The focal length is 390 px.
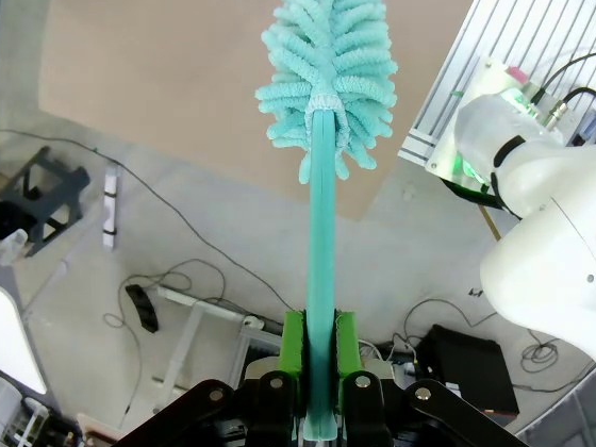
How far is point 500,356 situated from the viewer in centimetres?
183.5

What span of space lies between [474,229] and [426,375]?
0.767 metres

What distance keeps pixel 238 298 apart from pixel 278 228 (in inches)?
19.23

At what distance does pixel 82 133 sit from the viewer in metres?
1.541

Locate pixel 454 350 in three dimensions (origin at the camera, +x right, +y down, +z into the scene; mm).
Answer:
(784, 641, 1766)

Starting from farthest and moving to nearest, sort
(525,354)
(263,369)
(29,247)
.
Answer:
(525,354) > (29,247) > (263,369)

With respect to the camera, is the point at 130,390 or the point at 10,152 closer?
the point at 10,152

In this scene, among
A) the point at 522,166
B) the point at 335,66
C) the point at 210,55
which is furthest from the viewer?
the point at 210,55

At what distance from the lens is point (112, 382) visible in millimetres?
2669

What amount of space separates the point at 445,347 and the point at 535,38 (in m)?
1.592

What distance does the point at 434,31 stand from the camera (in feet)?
1.433

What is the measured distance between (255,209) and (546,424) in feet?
9.180

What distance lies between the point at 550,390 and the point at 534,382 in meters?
0.238

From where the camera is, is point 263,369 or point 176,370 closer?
point 263,369

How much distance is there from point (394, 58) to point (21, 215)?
152.4cm

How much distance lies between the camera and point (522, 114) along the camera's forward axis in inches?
20.58

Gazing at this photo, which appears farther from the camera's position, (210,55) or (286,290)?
(286,290)

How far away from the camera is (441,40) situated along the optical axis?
1.453 feet

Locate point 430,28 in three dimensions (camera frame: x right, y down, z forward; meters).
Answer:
(0.168, -0.253, 0.436)

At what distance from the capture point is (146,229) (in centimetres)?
177.8

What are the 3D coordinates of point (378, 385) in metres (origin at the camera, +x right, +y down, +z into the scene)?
(0.022, 0.046, 0.100)

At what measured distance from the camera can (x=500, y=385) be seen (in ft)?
5.392

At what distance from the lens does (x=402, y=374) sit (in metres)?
1.968
